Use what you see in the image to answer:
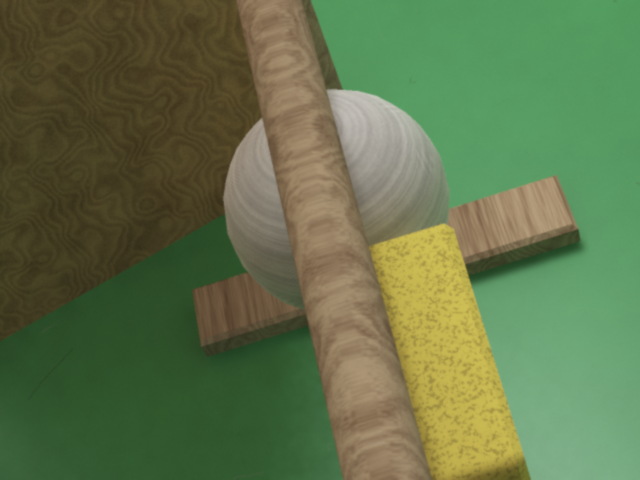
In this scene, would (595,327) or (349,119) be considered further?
(595,327)

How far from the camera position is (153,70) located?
54.7 cm

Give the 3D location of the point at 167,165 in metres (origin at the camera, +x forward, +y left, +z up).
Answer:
(0.584, 0.064, 0.031)

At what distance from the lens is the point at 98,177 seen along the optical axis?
57.1cm

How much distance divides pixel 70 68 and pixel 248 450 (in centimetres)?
16.3

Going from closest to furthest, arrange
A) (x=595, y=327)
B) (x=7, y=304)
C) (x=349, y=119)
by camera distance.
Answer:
(x=349, y=119) < (x=595, y=327) < (x=7, y=304)

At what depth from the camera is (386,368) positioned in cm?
30.4

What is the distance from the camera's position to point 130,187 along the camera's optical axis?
58.3 centimetres

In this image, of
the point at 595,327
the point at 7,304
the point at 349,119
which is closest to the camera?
the point at 349,119

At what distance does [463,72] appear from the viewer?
63.3 centimetres

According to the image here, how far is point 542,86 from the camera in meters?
0.62

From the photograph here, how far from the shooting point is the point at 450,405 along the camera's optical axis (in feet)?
1.06

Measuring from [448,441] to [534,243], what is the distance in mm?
247

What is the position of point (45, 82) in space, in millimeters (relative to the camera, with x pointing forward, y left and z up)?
(527, 105, 60)

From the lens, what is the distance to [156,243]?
0.61 metres

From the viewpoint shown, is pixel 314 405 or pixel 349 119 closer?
pixel 349 119

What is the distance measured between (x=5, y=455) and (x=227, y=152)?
0.16m

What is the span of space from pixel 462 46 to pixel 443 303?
0.32m

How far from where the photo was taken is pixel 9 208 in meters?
0.56

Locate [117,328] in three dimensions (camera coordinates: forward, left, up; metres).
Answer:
(0.596, 0.087, -0.038)

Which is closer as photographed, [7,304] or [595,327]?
[595,327]

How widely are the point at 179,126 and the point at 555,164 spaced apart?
16.0cm

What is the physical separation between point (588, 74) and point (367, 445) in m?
0.36
